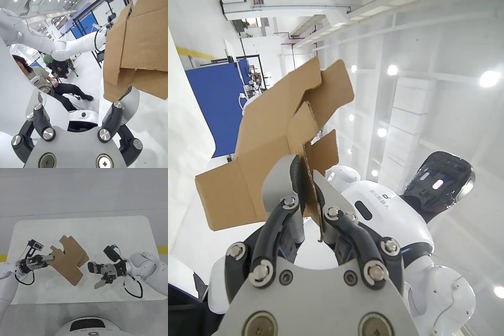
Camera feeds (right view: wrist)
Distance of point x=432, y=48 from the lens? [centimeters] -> approx. 367.2 centimeters
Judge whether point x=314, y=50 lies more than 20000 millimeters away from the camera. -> no
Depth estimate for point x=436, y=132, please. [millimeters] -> approx. 4316 millimeters
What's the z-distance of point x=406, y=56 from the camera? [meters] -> approx. 4.260 meters
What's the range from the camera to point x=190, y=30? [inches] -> approx. 77.4 inches
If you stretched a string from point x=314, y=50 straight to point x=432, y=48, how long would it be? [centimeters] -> approx. 544.3 centimeters
